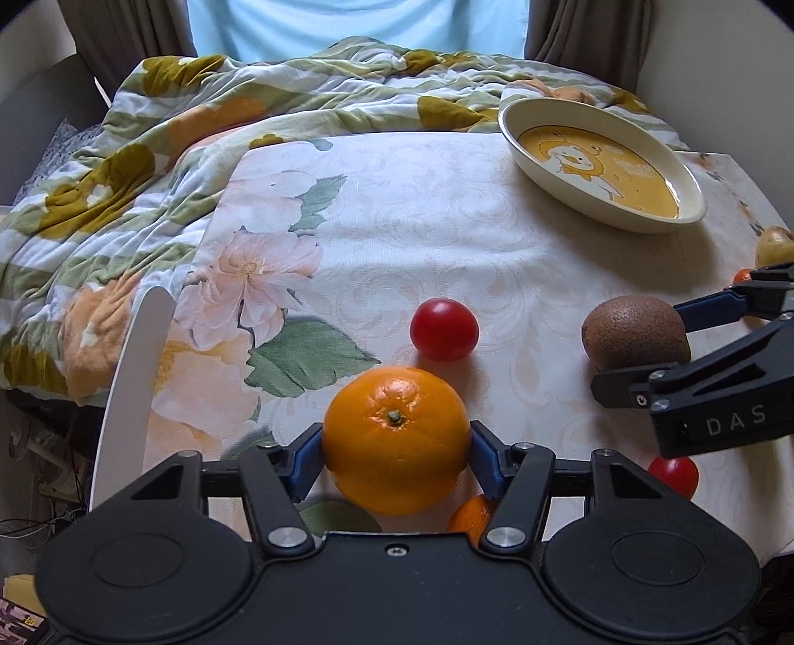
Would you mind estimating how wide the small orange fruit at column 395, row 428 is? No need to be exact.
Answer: The real-world width of the small orange fruit at column 395, row 428 is close to 5 cm.
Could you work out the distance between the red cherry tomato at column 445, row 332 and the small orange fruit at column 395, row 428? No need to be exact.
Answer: The segment joining the red cherry tomato at column 445, row 332 and the small orange fruit at column 395, row 428 has a length of 6 cm.
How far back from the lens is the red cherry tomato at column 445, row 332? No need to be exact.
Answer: Looking through the camera, the red cherry tomato at column 445, row 332 is about 17 cm away.
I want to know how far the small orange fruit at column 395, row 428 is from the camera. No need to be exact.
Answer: The small orange fruit at column 395, row 428 lies at roughly 12 cm from the camera.
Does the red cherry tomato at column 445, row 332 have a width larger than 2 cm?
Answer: yes
